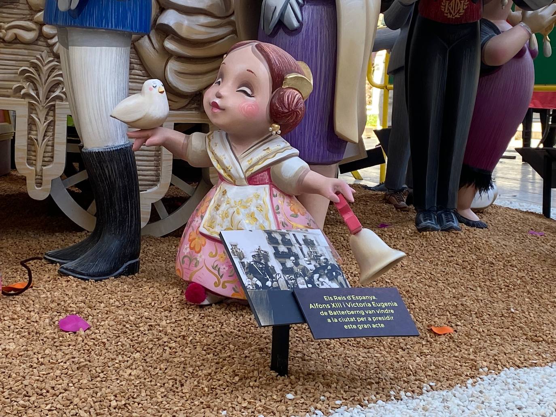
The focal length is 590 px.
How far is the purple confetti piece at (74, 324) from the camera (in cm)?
141.6
